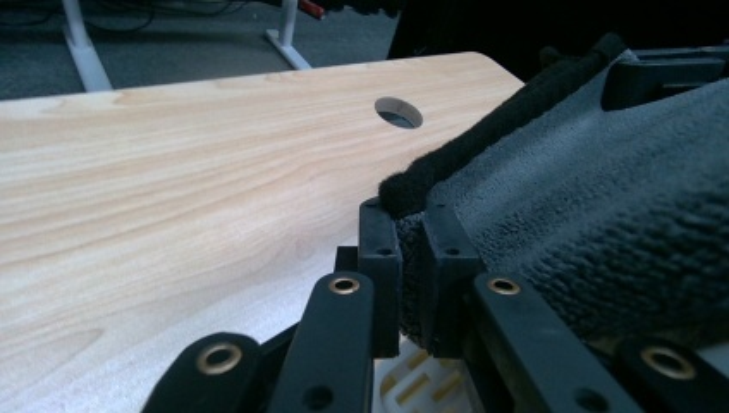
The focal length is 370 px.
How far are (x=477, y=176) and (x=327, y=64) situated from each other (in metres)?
1.75

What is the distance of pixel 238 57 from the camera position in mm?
1503

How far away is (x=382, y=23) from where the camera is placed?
2297 mm

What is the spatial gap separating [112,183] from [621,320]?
24.8 cm

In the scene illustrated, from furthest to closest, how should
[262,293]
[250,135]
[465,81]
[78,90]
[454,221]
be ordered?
[78,90] > [465,81] > [250,135] > [262,293] > [454,221]

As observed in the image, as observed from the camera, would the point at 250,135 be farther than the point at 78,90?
No

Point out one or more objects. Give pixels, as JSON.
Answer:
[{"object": "towel", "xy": [585, 188]}]

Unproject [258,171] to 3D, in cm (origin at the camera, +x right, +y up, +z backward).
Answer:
(-7.3, 2.5, -25.8)

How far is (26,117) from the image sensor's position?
0.751ft

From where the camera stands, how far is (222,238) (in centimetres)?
21.5

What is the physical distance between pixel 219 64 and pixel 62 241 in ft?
4.69

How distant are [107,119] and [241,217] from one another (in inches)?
4.66

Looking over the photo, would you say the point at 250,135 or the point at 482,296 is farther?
the point at 250,135

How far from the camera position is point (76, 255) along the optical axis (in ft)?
0.60

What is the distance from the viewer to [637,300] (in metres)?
0.08

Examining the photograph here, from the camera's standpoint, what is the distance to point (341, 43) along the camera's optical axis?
1.93m

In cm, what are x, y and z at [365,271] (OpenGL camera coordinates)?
(0.0, -1.4, -8.0)

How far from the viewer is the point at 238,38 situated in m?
1.60
